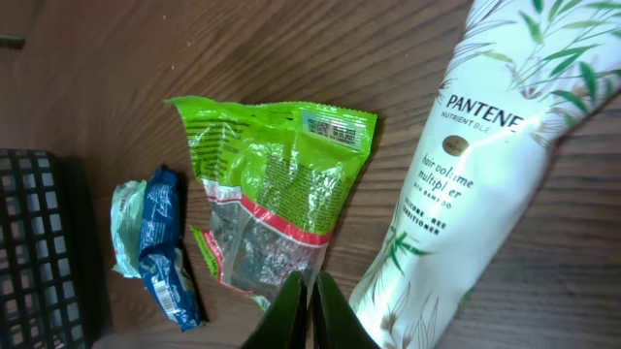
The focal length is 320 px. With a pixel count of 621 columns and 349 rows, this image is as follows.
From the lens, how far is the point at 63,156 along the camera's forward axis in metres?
0.61

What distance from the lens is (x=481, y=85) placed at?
12.5cm

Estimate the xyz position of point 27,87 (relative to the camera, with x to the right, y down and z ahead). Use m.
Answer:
(-0.666, -0.203, 0.742)

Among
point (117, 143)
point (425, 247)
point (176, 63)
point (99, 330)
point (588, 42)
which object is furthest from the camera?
point (99, 330)

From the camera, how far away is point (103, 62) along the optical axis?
442mm

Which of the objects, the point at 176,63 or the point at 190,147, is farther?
the point at 176,63

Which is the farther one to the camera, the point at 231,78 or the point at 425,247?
the point at 231,78

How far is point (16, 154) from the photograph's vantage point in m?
0.49

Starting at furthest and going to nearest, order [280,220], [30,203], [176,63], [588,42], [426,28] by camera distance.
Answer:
[30,203] → [176,63] → [280,220] → [426,28] → [588,42]

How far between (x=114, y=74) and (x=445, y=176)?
1.491 feet

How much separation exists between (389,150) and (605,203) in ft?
0.32

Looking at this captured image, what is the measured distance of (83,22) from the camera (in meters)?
0.47

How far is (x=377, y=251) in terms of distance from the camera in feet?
0.66

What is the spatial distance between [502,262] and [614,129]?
0.244 ft

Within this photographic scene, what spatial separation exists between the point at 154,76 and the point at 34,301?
15.79 inches

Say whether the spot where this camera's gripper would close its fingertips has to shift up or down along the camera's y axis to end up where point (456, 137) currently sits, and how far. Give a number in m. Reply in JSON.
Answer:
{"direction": "up", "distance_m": 0.050}

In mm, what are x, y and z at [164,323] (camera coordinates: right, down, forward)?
(-190, 200, 415)

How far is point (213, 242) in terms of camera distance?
26.7cm

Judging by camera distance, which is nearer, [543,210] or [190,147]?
[543,210]

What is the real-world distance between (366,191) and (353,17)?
4.25 inches

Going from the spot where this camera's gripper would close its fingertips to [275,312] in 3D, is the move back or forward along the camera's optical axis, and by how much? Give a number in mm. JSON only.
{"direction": "back", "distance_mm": 27}

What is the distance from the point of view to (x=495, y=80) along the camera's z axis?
12.1 cm

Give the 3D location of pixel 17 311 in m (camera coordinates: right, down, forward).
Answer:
(-0.418, 0.200, 0.451)

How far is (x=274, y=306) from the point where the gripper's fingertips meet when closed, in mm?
26

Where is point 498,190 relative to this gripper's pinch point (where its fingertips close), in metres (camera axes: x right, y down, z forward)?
(0.076, -0.028, 0.029)

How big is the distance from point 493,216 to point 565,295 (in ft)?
0.19

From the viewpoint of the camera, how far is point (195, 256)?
13.53 inches
